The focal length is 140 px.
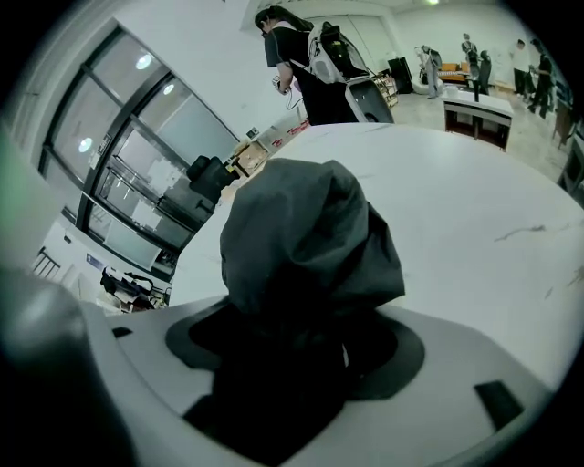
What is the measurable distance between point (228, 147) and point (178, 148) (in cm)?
86.1

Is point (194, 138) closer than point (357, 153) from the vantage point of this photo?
No

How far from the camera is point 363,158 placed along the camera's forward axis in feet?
0.594

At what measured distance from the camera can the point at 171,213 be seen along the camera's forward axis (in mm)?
2102

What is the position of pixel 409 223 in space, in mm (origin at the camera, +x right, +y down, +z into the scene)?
(105, -7, 101)

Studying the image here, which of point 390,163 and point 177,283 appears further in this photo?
point 177,283

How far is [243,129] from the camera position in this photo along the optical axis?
1.763 metres

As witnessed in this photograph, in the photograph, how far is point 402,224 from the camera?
104 millimetres

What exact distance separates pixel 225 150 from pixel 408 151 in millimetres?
2650

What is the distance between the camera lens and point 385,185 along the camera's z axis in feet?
0.444

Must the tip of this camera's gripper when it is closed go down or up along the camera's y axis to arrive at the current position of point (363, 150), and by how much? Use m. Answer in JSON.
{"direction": "up", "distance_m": 0.182}

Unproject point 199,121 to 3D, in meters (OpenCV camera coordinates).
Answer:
(-1.483, -1.759, 1.628)

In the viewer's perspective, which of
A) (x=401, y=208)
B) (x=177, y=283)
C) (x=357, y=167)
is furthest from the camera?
(x=177, y=283)

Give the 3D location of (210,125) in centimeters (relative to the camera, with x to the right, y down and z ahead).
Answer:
(-132.3, -172.1, 173.4)

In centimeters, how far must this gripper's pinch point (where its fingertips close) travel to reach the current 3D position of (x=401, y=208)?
13.5

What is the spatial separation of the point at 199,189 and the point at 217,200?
11.27 inches

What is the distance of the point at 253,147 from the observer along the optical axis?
1711 mm

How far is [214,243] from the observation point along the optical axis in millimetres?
302

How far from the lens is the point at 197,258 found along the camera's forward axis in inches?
12.73

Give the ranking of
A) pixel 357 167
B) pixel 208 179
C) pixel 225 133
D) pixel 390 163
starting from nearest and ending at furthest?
1. pixel 390 163
2. pixel 357 167
3. pixel 208 179
4. pixel 225 133

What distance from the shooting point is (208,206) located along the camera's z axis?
2.395m

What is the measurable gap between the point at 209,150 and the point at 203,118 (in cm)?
55.1

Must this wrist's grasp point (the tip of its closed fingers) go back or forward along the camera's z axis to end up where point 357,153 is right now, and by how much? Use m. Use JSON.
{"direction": "forward", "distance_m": 0.088}

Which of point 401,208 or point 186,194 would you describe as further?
point 186,194

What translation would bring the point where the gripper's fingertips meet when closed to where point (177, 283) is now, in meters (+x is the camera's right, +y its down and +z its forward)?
(-0.339, 0.107, 0.227)

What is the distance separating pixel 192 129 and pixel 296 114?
1.660 metres

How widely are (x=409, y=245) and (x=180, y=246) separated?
3.450 meters
